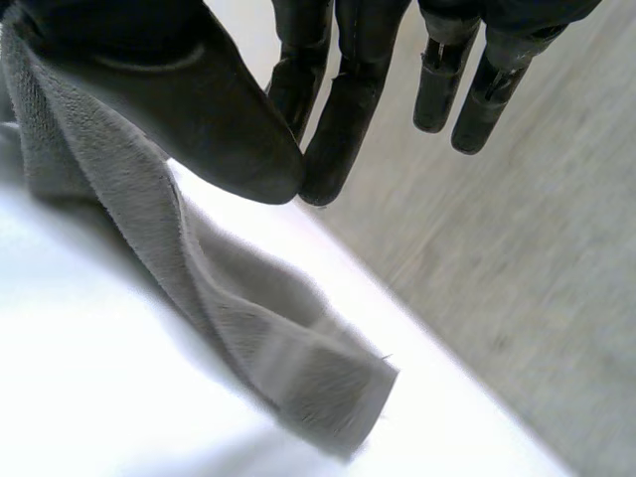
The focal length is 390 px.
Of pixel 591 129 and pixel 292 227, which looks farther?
pixel 292 227

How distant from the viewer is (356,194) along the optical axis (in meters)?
0.825

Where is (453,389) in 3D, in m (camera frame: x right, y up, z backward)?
(0.205, -0.226, -0.573)

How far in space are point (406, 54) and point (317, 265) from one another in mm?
463

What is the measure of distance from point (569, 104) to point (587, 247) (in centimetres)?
22.4

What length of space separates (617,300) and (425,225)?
306mm

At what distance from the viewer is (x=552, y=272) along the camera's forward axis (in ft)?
1.965

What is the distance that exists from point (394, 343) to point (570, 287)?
278 mm

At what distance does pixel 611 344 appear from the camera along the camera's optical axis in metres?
0.548

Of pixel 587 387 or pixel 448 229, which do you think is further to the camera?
pixel 448 229

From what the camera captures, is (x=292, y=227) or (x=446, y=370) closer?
(x=446, y=370)

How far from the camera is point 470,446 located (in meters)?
0.475

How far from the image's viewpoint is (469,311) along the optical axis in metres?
0.667

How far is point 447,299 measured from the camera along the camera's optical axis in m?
0.691

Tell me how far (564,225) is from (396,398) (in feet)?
1.233

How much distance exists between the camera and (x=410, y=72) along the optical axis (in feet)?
2.534

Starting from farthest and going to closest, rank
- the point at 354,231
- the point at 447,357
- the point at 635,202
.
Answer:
the point at 354,231 > the point at 447,357 > the point at 635,202

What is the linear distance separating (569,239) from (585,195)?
7.0 centimetres

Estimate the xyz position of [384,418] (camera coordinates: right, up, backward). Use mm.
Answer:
(77, -203, -430)

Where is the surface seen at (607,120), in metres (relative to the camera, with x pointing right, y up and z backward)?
(0.433, 0.169, -0.573)

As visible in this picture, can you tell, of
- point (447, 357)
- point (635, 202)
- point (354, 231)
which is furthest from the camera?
point (354, 231)

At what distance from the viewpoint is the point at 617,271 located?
551mm

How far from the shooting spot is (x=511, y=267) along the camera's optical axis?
24.97 inches
